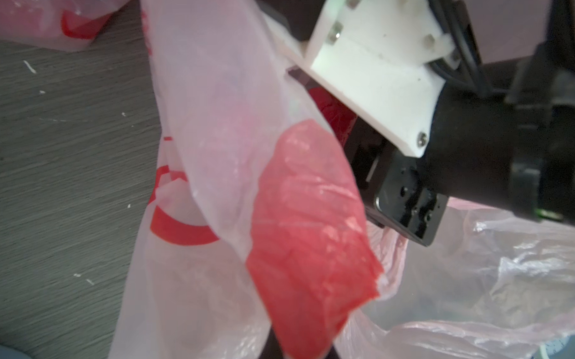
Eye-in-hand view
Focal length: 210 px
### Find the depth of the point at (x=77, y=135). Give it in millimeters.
174

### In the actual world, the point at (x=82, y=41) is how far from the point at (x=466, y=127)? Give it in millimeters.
236

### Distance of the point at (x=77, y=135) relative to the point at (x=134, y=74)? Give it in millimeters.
64

